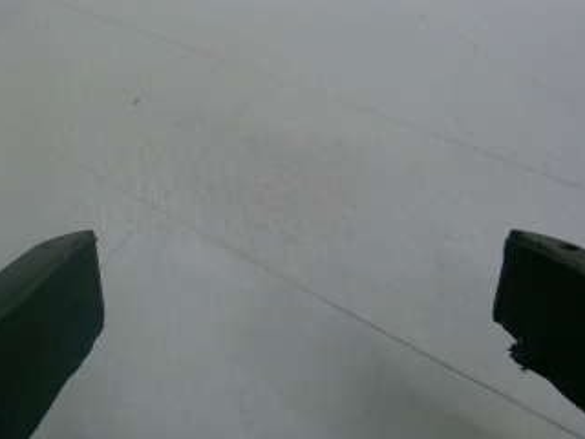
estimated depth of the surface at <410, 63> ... 8.3 inches
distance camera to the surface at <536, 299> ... 3.3 inches
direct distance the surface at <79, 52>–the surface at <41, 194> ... 4.0 inches
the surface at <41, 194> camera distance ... 6.5 inches
